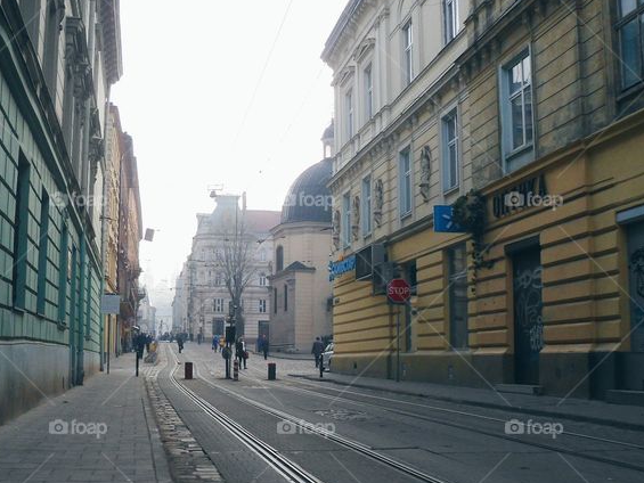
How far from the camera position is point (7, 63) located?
1041 centimetres

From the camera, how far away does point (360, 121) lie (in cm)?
3196

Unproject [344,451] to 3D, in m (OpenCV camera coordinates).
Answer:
(0.25, 2.34, 9.02)

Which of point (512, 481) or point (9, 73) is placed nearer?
point (512, 481)

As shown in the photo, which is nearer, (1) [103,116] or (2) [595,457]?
(2) [595,457]

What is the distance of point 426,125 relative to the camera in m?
24.7

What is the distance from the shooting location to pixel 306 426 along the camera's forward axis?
1166cm

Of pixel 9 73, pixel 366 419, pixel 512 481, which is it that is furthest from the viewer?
pixel 366 419

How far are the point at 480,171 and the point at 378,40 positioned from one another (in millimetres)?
10644

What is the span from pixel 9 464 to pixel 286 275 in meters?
59.3

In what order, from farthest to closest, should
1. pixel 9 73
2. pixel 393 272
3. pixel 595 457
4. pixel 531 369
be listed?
1. pixel 393 272
2. pixel 531 369
3. pixel 9 73
4. pixel 595 457

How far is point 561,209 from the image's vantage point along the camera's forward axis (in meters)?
17.1

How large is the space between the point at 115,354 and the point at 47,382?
37399mm

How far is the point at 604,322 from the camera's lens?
15.7m

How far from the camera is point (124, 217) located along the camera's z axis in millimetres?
56662

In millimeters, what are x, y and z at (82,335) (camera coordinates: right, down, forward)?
(-7400, 2908, 24795)

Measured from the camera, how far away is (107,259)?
136 feet

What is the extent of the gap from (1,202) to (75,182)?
1044 cm

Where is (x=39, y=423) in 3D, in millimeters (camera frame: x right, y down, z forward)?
(-4018, 2585, 11333)

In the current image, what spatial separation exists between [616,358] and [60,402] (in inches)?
414

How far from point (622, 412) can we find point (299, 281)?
174ft

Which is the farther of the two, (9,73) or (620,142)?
(620,142)

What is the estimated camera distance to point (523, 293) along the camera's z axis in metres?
19.1
